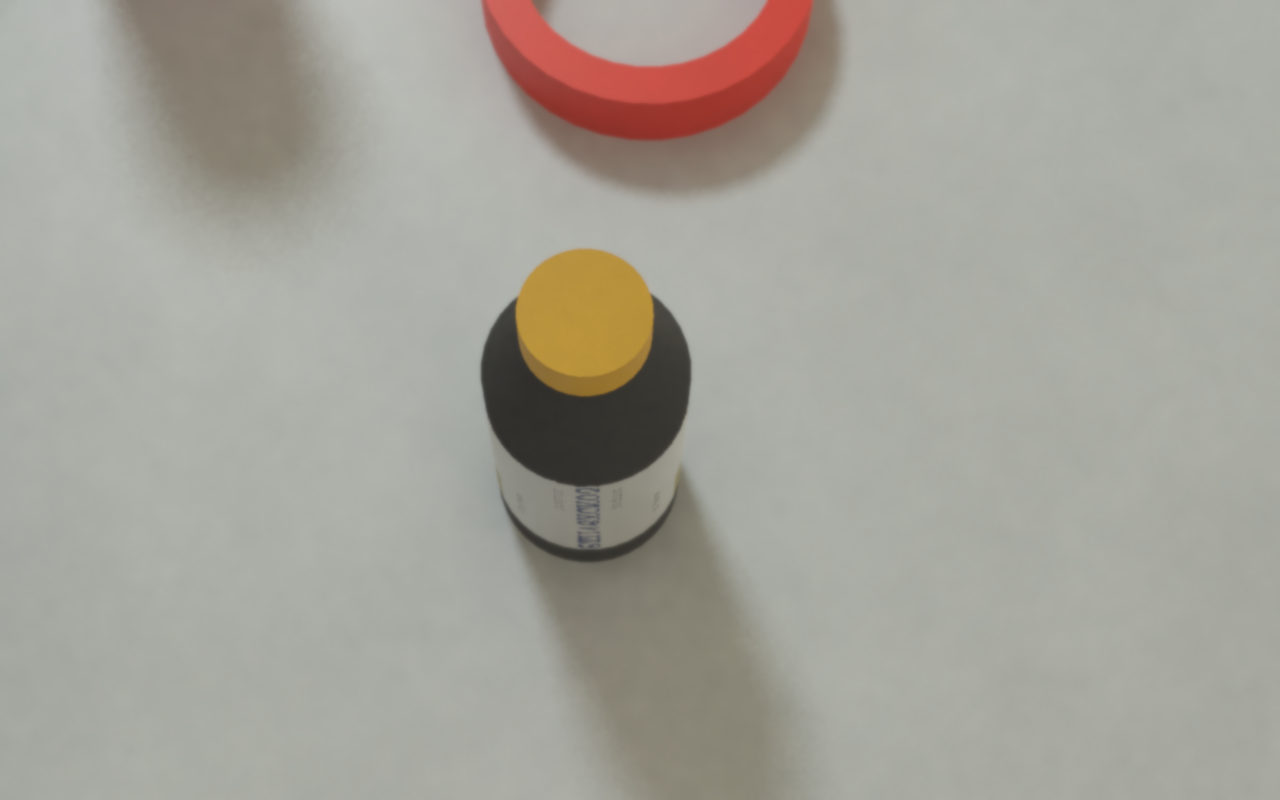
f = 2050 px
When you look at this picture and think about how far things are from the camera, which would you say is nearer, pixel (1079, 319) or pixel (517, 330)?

pixel (517, 330)

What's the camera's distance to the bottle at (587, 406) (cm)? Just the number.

46.1

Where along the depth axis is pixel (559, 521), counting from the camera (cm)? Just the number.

52.2

